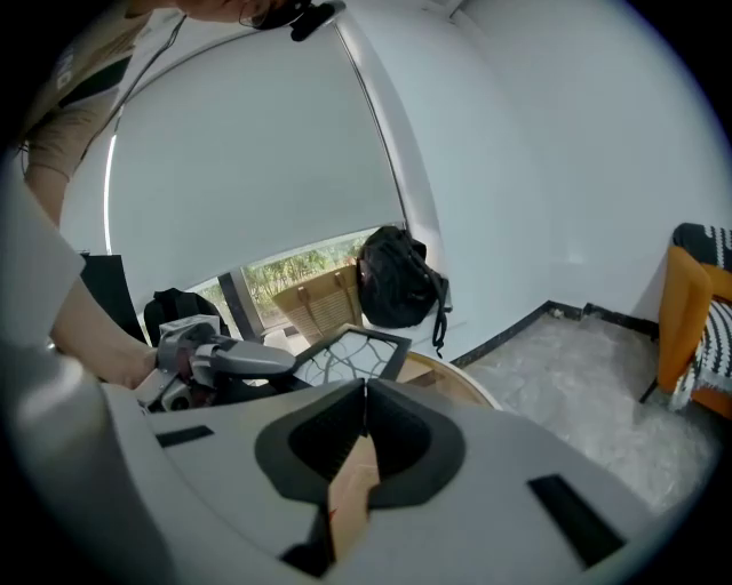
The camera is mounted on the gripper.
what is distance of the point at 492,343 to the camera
82.5 centimeters

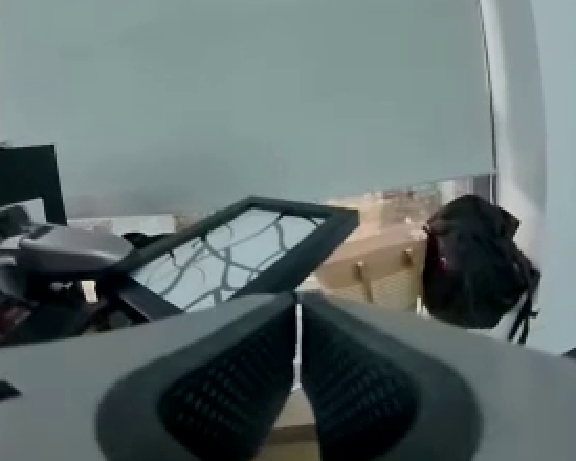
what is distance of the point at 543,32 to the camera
57.4 centimeters

